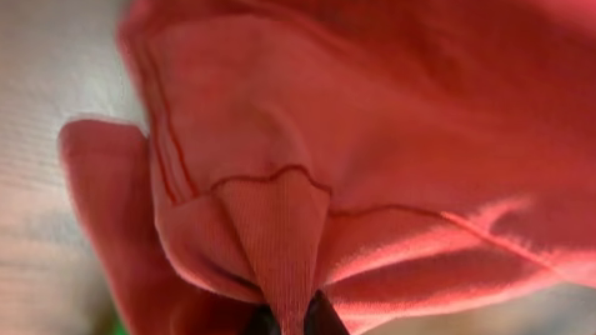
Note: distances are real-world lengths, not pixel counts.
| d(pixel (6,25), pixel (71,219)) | 5.5in |
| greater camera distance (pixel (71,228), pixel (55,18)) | pixel (71,228) |
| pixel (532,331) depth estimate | 21.2in |
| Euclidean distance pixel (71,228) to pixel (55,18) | 6.1in |
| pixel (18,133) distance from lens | 10.2in |
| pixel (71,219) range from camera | 11.8in |
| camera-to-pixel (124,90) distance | 10.3in |
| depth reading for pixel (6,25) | 8.9in |
